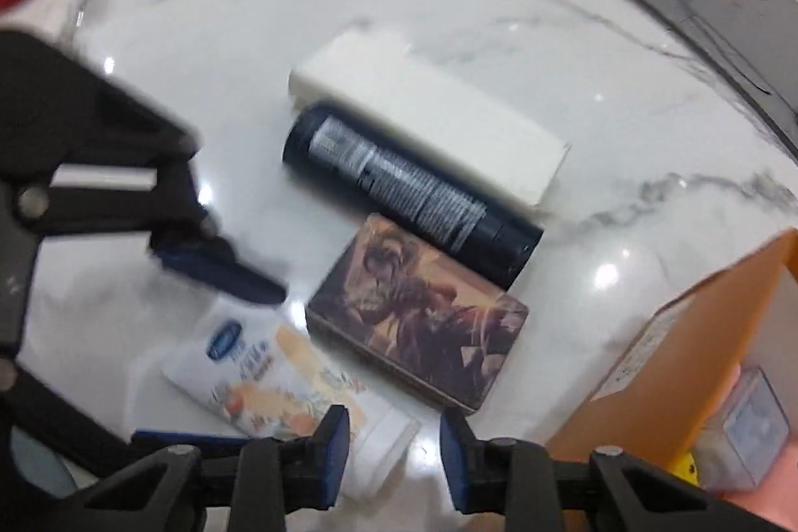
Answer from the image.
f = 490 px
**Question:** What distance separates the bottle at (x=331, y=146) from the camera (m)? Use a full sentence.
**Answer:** The estimated depth of the bottle at (x=331, y=146) from the camera is 0.231m.

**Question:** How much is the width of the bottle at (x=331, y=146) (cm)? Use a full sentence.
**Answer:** In reality, the bottle at (x=331, y=146) is 3.4cm wide.

